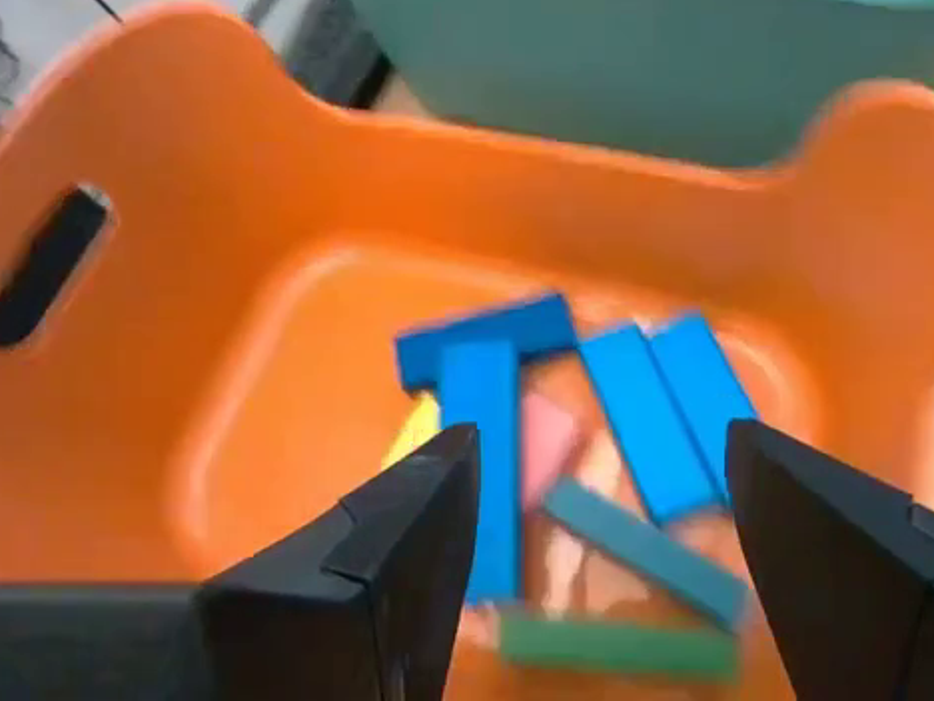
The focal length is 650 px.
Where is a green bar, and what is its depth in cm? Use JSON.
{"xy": [587, 644], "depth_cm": 20.2}
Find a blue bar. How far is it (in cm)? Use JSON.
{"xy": [481, 362], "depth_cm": 24.0}
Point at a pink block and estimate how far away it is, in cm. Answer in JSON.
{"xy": [551, 430], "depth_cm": 23.8}
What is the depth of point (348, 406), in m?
0.27
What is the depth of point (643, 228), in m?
0.23
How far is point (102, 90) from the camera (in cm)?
20.0
